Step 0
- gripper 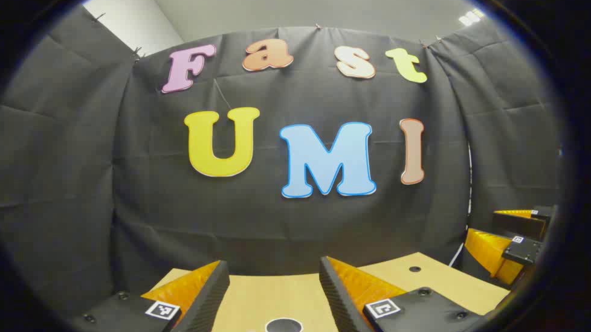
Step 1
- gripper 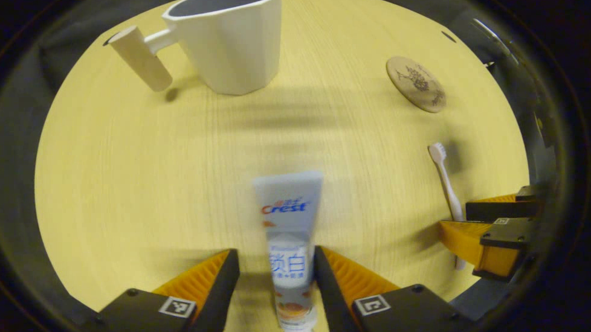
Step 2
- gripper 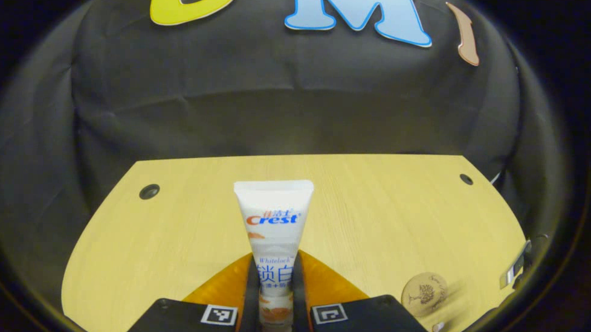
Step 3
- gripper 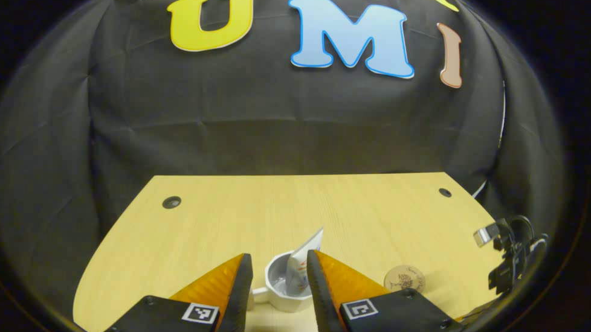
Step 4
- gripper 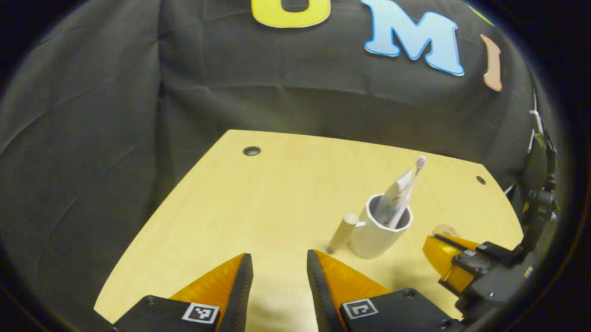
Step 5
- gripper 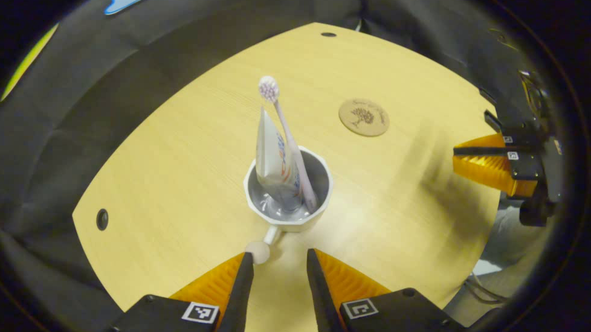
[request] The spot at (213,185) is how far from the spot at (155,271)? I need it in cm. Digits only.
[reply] 21.4
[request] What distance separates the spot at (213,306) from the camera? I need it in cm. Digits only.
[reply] 5.7
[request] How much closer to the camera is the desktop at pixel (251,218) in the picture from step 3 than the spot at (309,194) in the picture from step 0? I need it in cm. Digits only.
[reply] 33.7
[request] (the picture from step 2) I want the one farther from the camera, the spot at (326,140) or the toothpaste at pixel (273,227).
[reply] spot at (326,140)
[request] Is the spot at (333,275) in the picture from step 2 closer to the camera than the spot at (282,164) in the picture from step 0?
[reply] Yep.
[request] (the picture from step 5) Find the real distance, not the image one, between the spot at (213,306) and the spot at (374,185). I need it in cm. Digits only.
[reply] 27.3
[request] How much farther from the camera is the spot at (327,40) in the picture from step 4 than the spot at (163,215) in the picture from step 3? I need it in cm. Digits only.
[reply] 7.3
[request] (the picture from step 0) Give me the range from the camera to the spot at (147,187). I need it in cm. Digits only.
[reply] 78.2
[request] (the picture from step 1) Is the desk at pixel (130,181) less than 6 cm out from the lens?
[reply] Nope.
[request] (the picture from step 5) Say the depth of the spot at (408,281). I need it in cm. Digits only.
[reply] 20.5
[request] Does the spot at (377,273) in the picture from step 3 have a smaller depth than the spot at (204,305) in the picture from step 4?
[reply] Nope.
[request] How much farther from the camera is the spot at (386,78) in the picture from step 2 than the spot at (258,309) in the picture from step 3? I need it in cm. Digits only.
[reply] 20.5
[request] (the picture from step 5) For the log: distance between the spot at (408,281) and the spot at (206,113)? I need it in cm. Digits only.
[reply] 51.0
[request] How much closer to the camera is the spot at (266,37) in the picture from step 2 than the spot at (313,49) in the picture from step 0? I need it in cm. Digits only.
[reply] 48.6
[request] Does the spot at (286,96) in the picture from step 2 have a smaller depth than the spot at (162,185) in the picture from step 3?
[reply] Yep.
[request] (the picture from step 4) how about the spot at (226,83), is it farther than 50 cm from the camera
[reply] Yep.
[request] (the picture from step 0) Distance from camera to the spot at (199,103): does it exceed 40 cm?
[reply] Yep.
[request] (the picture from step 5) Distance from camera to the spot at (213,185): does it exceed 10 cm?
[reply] Yep.
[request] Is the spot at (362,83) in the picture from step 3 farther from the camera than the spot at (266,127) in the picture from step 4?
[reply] Nope.
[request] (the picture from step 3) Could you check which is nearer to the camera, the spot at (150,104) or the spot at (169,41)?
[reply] spot at (169,41)
